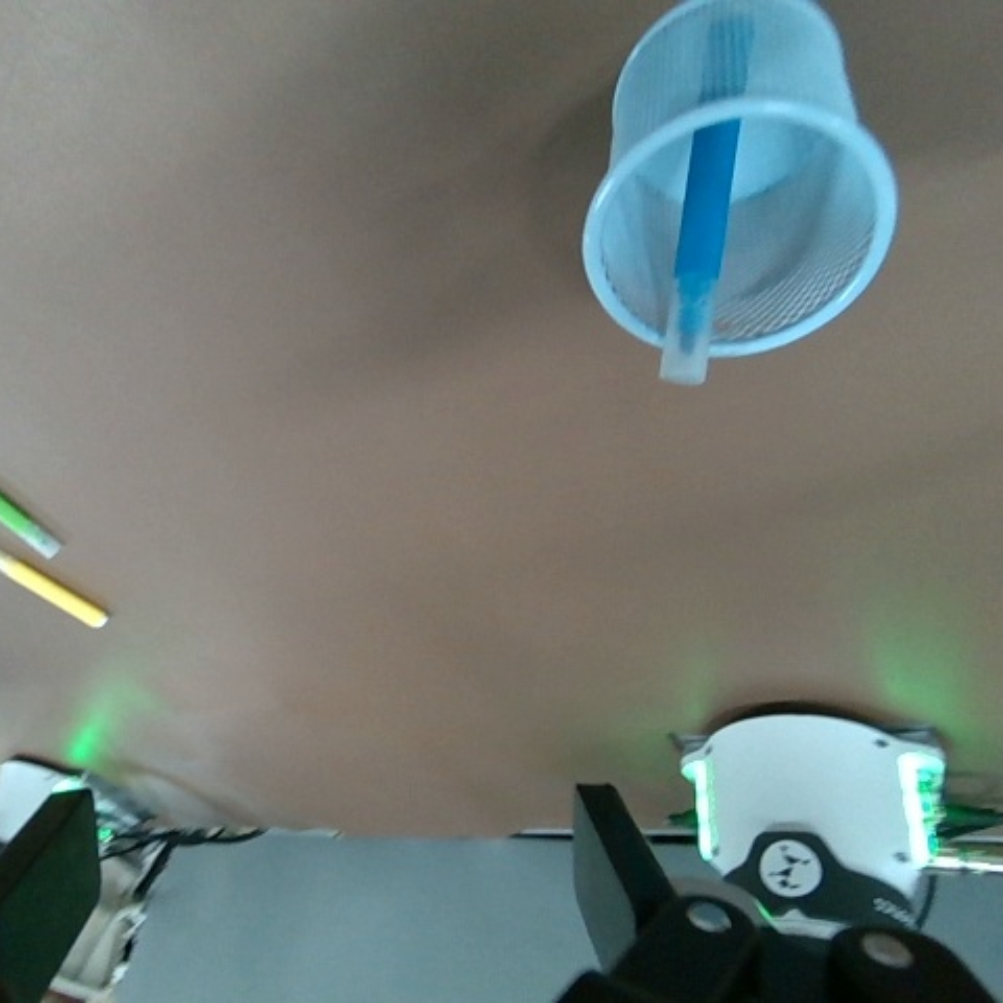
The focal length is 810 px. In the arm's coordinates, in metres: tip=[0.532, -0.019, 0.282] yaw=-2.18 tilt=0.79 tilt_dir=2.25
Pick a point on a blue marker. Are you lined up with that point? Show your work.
Blue marker: pixel (703, 222)
Spot straight below the gripper: (538, 152)
Error right in the picture ≈ 0.064 m
Error up in the picture ≈ 0.018 m (as if seen from straight overhead; perspective puts the point's pixel below the landing spot)
Picture right, in the arm's axes = (cos(yaw), sin(yaw)) = (cos(-2.18), sin(-2.18)) = (-0.572, -0.820)
Picture up, in the arm's axes = (-sin(yaw), cos(yaw)) = (0.820, -0.572)
Move = error right × picture right + error up × picture up = 0.064 × (-0.572, -0.820) + 0.018 × (0.820, -0.572) = (-0.022, -0.063) m
Goal = tip + move = (0.532, -0.019) + (-0.022, -0.063) = (0.510, -0.082) m
Length of the move = √((-0.022)² + (-0.063)²) = 0.067 m
Lined up (within 0.02 m)? 0.067 ≥ 0.02, so no
